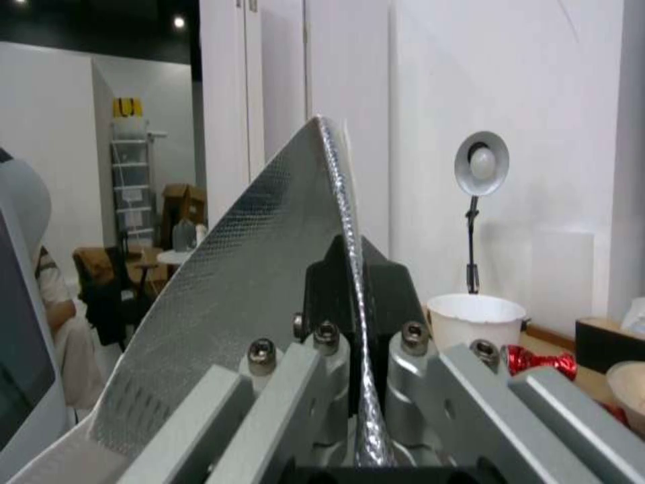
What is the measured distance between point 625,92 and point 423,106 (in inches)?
26.91

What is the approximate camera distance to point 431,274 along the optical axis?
4.476 feet

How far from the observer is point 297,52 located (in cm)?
120.0

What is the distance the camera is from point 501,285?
1061mm

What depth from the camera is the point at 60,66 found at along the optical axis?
115.52 inches

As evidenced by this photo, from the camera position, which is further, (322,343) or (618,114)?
(618,114)

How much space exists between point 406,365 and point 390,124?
1544 millimetres

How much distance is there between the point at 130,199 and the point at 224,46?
304.7cm

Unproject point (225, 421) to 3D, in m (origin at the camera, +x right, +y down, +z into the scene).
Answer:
(-0.022, 0.029, 0.072)

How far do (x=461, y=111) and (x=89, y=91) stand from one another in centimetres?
333.4

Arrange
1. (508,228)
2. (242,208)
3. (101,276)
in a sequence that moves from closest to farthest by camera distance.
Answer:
(242,208)
(508,228)
(101,276)

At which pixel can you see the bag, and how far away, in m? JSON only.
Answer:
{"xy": [254, 284], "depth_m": 0.176}

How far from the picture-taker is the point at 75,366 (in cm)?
151.6

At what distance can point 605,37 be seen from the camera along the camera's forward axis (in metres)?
0.771

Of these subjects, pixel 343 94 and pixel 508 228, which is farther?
pixel 343 94

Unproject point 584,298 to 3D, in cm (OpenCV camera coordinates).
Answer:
(64.2, 9.6, 79.8)

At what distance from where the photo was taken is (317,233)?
0.547 ft

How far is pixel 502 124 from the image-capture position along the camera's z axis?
1.023 meters
